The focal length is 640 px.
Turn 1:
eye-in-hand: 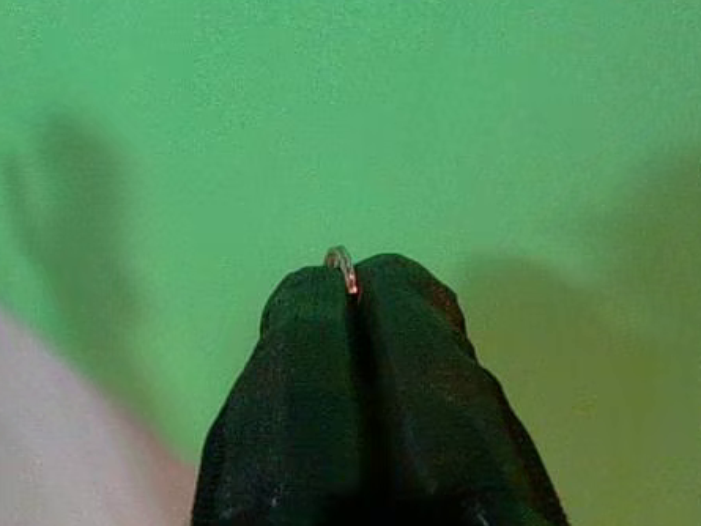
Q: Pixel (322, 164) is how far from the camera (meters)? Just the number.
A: 0.163
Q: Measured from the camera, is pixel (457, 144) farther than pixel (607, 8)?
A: Yep
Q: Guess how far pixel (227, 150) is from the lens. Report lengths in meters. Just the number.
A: 0.183
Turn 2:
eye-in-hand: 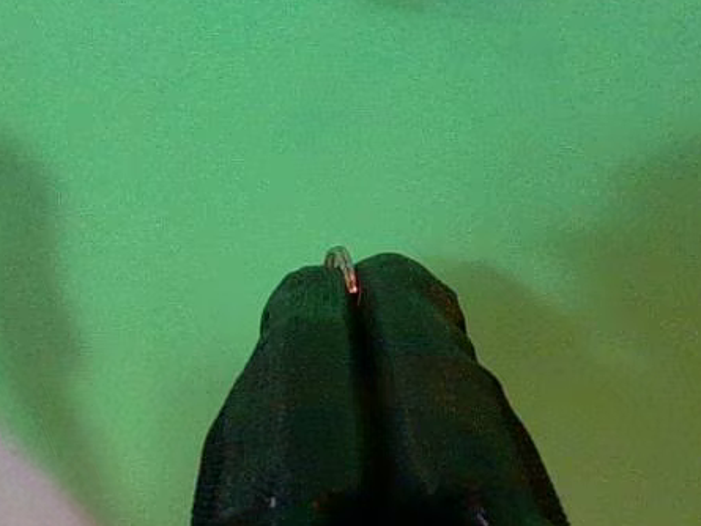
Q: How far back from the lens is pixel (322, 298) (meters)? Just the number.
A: 0.084
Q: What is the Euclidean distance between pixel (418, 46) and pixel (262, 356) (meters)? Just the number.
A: 0.079
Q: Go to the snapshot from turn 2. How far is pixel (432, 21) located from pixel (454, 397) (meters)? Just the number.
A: 0.083
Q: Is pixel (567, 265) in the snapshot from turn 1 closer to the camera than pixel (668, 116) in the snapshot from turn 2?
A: Nope
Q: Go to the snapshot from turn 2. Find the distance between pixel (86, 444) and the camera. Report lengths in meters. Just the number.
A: 0.303
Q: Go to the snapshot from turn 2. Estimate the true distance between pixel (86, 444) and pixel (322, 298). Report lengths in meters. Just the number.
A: 0.265
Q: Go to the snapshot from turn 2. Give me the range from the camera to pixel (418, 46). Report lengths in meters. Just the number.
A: 0.126
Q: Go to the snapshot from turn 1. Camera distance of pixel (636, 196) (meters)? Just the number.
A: 0.121
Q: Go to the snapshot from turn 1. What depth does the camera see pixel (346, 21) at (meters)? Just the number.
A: 0.139
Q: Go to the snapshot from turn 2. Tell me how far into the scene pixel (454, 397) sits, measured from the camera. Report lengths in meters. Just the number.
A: 0.067
